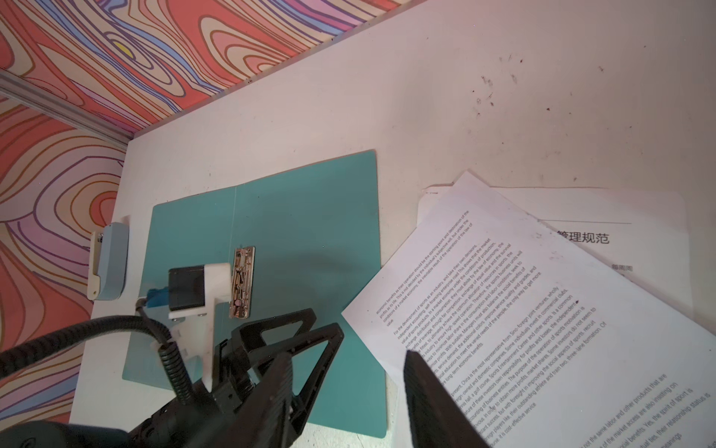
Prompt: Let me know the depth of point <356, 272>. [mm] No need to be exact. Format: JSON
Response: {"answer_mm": 311}

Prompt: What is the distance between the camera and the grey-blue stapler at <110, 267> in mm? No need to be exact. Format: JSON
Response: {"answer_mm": 502}

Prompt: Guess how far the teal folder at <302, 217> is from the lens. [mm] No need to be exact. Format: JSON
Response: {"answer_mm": 365}

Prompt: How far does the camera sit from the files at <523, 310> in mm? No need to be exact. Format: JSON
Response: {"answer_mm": 234}

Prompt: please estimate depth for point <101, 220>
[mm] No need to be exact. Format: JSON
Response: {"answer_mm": 632}

